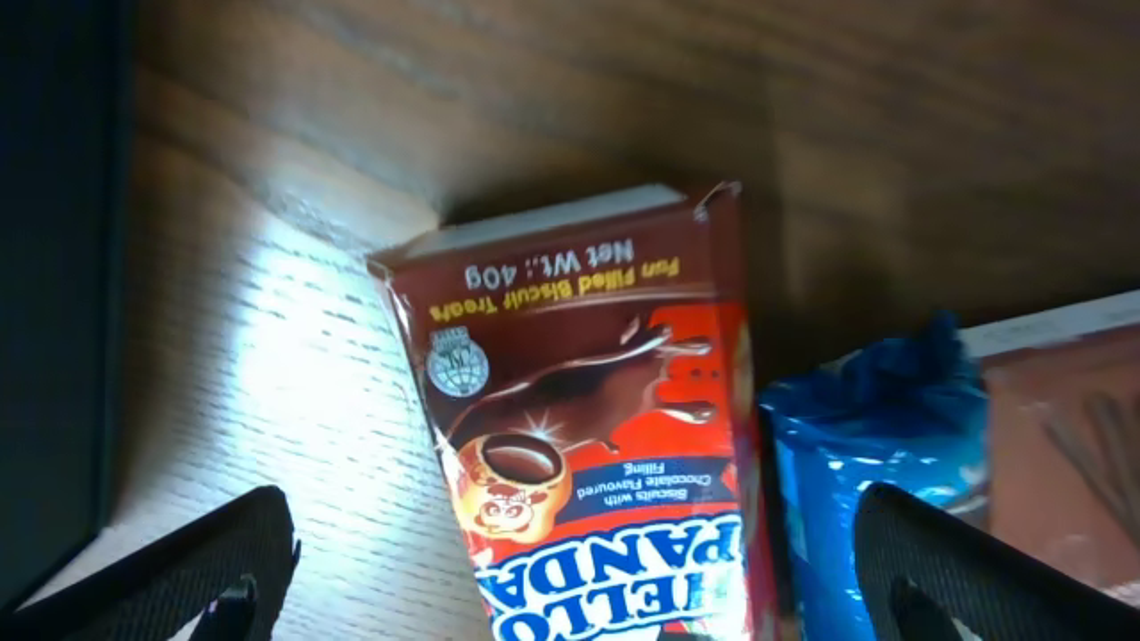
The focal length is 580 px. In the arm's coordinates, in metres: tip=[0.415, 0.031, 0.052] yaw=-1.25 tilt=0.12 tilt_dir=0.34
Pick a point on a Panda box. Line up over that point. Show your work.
Panda box: at (588, 410)
Spot straight below the gripper: (564, 471)
Error right in the image ≈ 0.004 m
Error up in the image ≈ 0.012 m
Image right, in the arm's axes = (cos(yaw), sin(yaw)) = (cos(-1.25), sin(-1.25)) = (0.315, -0.949)
Image up, in the arm's axes = (-sin(yaw), cos(yaw)) = (0.949, 0.315)
Move = error right × image right + error up × image up = 0.004 × (0.315, -0.949) + 0.012 × (0.949, 0.315) = (0.013, 0.000) m
New position = tip + move = (0.415, 0.031) + (0.013, 0.000) = (0.428, 0.031) m
Distance to move = √(0.013² + 0.000²) = 0.013 m
Lined up to begin with (within 0.02 m)? 0.013 < 0.02, so yes
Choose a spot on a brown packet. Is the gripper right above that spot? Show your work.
Brown packet: at (1069, 428)
Spot straight below the gripper: (564, 471)
Error right in the image ≈ 0.111 m
Error up in the image ≈ 0.000 m
Image right, in the arm's axes = (cos(yaw), sin(yaw)) = (cos(-1.25), sin(-1.25)) = (0.315, -0.949)
Image up, in the arm's axes = (-sin(yaw), cos(yaw)) = (0.949, 0.315)
Move = error right × image right + error up × image up = 0.111 × (0.315, -0.949) + 0.000 × (0.949, 0.315) = (0.035, -0.105) m
New position = tip + move = (0.415, 0.031) + (0.035, -0.105) = (0.450, -0.074) m
Distance to move = √(0.035² + (-0.105)²) = 0.111 m
Lined up (within 0.02 m)? 0.111 ≥ 0.02, so no
